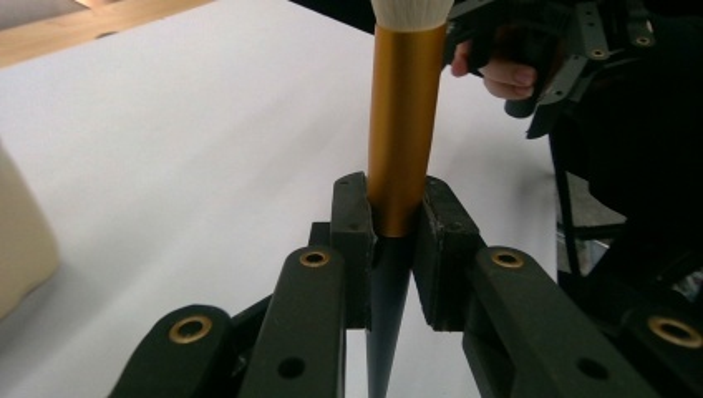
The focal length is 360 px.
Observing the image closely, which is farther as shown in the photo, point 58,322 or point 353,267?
point 58,322

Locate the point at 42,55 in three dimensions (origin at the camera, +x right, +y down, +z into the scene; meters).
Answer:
(-0.316, -0.147, 0.365)

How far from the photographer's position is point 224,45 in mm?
420

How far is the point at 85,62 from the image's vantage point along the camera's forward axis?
341mm

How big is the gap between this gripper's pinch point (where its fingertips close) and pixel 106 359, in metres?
0.166

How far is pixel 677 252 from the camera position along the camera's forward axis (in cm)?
40.4

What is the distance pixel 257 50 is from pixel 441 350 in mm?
380

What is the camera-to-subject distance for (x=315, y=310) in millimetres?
60

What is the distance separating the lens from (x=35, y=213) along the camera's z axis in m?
0.173

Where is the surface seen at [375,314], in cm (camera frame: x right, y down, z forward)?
(0.7, 3.3, 10.5)

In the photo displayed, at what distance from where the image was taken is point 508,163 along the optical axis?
384 mm

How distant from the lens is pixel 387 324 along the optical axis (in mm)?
106

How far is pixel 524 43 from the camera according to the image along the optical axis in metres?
0.240

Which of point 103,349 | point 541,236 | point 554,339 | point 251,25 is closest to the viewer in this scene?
point 554,339

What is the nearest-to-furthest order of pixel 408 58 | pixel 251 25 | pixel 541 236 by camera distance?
pixel 408 58 < pixel 541 236 < pixel 251 25

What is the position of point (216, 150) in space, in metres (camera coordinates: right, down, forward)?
(-0.113, -0.041, 0.300)

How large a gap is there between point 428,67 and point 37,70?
1.283ft

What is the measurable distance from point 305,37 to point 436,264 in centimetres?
46.9

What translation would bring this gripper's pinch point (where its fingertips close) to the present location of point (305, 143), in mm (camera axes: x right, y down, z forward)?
(-52, -59, 219)

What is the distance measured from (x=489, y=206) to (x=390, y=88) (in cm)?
28.0

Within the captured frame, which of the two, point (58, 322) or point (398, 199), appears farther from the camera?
point (58, 322)

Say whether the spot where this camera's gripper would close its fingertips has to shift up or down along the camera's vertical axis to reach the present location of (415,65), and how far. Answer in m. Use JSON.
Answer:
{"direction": "up", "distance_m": 0.035}

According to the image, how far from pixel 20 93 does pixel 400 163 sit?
36.0cm

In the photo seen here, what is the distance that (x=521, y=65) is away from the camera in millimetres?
243

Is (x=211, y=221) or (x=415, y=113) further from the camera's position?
(x=211, y=221)

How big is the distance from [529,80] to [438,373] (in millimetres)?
200

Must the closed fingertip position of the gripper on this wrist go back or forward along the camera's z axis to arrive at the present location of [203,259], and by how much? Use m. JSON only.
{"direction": "forward", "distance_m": 0.116}
